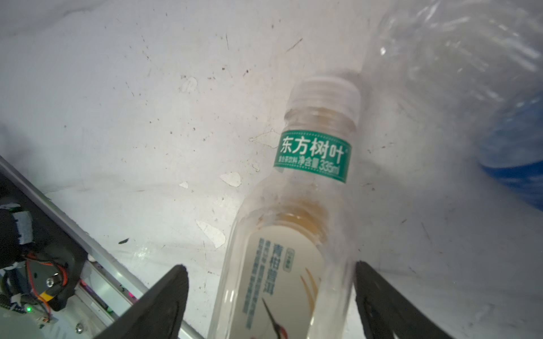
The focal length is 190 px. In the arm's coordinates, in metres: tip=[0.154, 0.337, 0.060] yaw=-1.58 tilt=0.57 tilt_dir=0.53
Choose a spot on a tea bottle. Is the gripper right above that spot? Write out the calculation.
Tea bottle: pixel (293, 234)
Going straight down, the gripper lands at: (266, 272)
Offset right in the picture ≈ 0.016 m
Offset up in the picture ≈ 0.022 m
Picture right, in the arm's axes = (cos(yaw), sin(yaw)) = (cos(-1.58), sin(-1.58)) = (-0.009, -1.000)
Picture up, in the arm's axes = (-sin(yaw), cos(yaw)) = (1.000, -0.009)
Move = offset right · picture right + offset up · picture up = 0.016 · (-0.009, -1.000) + 0.022 · (1.000, -0.009) = (0.022, -0.016) m
New position = tip + move = (0.154, 0.337) + (0.022, -0.016) = (0.176, 0.321) m
Length of the move = √(0.022² + (-0.016)²) = 0.027 m
Lined up (within 0.02 m)? 0.027 ≥ 0.02, so no
